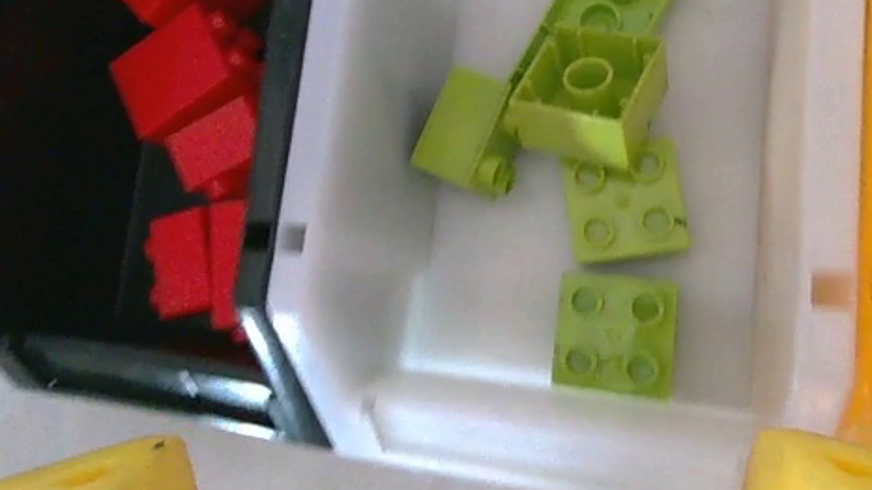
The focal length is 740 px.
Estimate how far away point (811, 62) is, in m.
0.142
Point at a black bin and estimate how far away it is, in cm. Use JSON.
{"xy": [38, 193], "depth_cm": 24.7}
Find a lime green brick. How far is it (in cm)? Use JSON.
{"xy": [616, 324], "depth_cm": 19.9}
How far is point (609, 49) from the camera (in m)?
0.203
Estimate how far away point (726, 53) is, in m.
0.222
